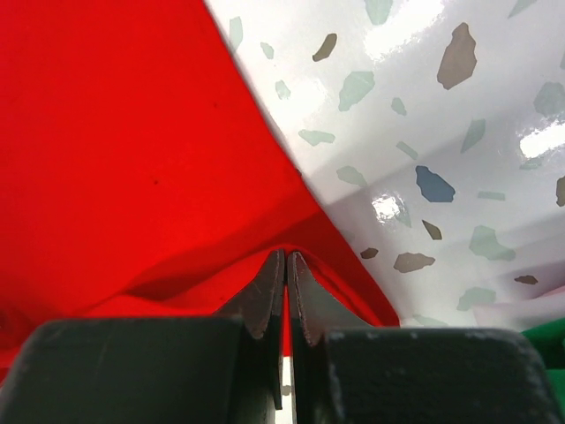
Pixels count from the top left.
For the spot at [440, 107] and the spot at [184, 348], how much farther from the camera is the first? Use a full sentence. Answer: Relative to the camera, the spot at [440, 107] is deeper than the spot at [184, 348] by 110 millimeters.
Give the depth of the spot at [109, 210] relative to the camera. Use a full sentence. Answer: From the viewpoint of this photo, the spot at [109, 210] is 254 millimeters away.
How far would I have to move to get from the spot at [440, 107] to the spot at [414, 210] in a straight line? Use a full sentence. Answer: As the crow flies, the spot at [440, 107] to the spot at [414, 210] is 49 millimeters.
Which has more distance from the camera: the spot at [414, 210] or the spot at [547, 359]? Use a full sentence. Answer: Given the spot at [547, 359] and the spot at [414, 210], the farther one from the lens is the spot at [414, 210].
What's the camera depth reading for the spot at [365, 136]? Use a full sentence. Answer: Looking through the camera, the spot at [365, 136] is about 161 millimeters away.
